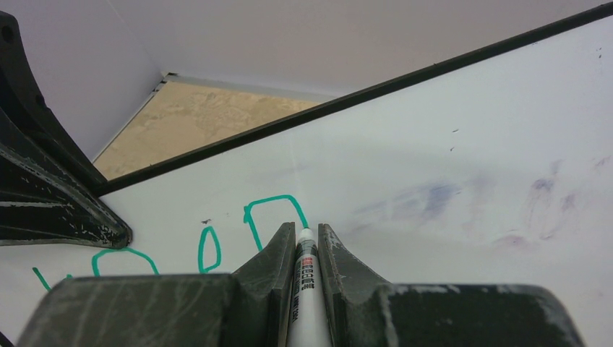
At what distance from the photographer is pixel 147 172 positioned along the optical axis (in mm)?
169

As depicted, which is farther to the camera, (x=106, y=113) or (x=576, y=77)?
(x=106, y=113)

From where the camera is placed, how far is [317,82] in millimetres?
584

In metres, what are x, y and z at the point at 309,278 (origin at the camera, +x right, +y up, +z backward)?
(-0.001, -0.031, -0.095)

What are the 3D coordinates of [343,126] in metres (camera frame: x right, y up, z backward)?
(0.016, 0.028, -0.169)

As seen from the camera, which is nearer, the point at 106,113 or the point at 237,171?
the point at 237,171

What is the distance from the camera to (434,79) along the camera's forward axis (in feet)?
0.536

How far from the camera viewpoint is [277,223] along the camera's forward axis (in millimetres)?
183

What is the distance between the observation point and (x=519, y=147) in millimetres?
176

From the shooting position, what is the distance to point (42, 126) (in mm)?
152

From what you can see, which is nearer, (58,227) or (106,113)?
(58,227)

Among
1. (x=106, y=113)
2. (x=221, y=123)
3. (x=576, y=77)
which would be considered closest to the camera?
(x=576, y=77)

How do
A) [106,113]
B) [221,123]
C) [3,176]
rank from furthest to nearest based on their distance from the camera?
1. [106,113]
2. [221,123]
3. [3,176]

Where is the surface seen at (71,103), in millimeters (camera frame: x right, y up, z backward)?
(-479, 149, -618)

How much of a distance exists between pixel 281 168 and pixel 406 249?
0.302 feet

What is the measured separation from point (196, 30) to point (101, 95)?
0.259m

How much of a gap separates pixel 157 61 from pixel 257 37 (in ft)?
1.121

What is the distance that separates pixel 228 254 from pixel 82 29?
0.668 meters

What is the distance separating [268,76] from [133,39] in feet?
1.123

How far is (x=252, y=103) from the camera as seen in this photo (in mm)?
617

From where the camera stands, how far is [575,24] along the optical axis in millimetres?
157

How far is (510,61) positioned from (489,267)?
12.4 centimetres

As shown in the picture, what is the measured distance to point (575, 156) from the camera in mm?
176
